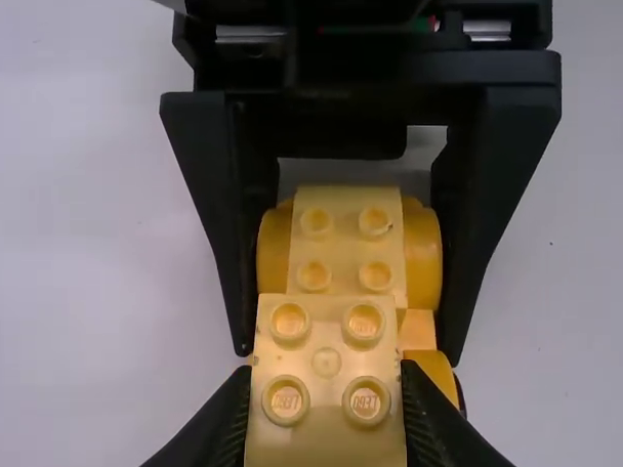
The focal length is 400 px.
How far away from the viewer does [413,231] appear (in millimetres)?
113

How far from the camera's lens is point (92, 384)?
0.140m

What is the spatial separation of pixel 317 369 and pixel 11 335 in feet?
0.432

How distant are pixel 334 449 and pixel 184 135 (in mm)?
82

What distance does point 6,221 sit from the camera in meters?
0.179

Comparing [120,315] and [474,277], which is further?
[120,315]

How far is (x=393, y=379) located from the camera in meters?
0.084

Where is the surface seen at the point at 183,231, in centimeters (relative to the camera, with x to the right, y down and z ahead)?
(-5.3, -0.1, 16.8)

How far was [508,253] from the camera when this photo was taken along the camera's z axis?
0.150 metres

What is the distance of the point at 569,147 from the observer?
0.171 metres

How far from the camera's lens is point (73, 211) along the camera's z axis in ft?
0.586

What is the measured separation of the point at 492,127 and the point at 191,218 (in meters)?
0.123

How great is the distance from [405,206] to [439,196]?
0.064 feet

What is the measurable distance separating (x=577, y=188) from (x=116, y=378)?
0.630 ft

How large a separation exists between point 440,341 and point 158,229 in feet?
0.393

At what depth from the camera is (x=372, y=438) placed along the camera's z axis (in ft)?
0.259

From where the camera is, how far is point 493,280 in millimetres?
145

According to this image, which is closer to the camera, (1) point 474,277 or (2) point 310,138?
(1) point 474,277

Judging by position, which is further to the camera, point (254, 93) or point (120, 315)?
point (120, 315)

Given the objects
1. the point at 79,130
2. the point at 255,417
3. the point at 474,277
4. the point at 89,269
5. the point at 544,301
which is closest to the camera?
the point at 255,417

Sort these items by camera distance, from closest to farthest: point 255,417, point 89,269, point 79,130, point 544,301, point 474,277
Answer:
point 255,417 < point 474,277 < point 544,301 < point 89,269 < point 79,130

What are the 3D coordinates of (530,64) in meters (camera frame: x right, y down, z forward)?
(0.052, -0.040, 0.092)

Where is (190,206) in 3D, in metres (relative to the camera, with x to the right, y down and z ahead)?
(-0.052, -0.012, 0.174)
